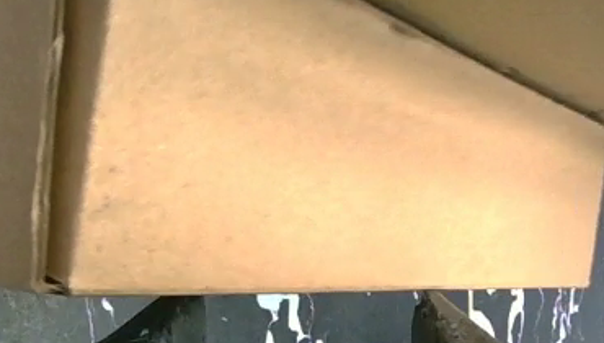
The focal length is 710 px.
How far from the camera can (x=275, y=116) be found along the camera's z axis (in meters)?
0.10

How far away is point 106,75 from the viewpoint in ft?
0.28

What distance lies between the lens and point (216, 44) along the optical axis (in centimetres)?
9.6

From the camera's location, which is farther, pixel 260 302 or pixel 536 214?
pixel 260 302

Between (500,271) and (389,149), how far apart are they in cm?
5.8

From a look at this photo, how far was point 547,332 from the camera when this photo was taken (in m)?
0.43

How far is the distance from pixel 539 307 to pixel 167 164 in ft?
1.23

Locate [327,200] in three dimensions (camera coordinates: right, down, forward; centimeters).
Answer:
(0.4, 0.5, 11.6)

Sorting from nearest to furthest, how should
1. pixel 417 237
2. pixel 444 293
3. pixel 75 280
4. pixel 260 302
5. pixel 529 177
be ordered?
pixel 75 280, pixel 417 237, pixel 529 177, pixel 260 302, pixel 444 293

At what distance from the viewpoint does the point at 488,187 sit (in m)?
0.16

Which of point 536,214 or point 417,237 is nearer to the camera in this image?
point 417,237

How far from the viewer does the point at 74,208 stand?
0.277 ft

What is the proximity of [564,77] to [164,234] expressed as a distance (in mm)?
101

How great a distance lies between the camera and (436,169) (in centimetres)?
13.9

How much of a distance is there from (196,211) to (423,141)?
54mm

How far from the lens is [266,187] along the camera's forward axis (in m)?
0.11

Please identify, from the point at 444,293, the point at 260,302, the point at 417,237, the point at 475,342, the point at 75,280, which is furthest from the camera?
the point at 444,293

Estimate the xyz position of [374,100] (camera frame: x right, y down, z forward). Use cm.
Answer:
(1.3, -1.2, 12.2)

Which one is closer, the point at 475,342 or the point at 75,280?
the point at 75,280

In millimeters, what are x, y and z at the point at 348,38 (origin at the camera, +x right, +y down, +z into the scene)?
(8, -21, 115)

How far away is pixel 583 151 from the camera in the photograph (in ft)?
0.64

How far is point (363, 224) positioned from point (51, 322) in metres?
0.10
